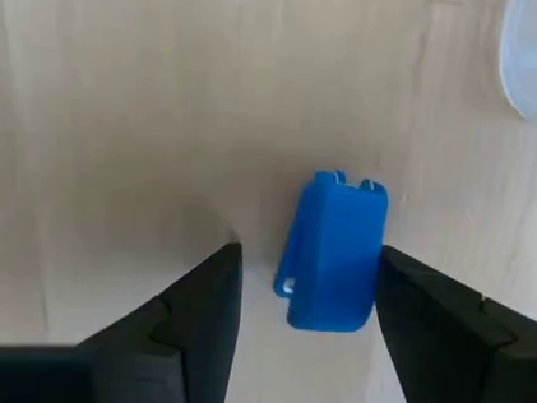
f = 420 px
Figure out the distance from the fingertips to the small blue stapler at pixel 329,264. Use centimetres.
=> Approx. 1.1cm
